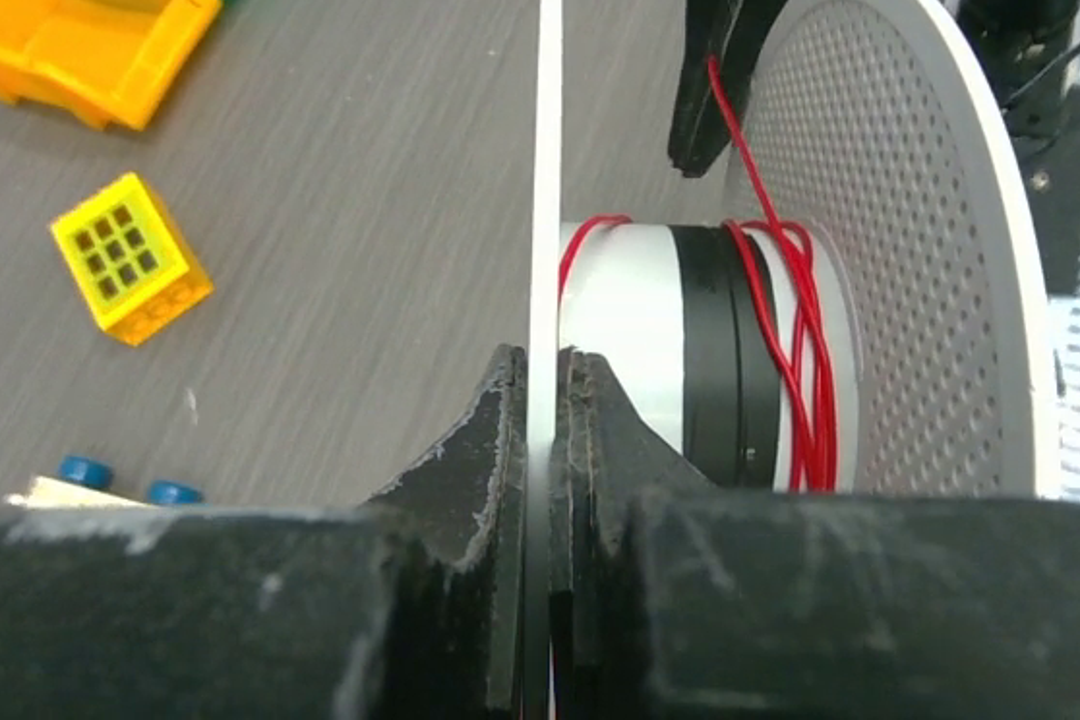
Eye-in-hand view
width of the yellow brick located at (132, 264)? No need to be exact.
69 millimeters.
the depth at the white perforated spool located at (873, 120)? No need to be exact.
155 millimeters.
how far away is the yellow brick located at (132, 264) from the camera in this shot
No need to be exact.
527 millimeters.
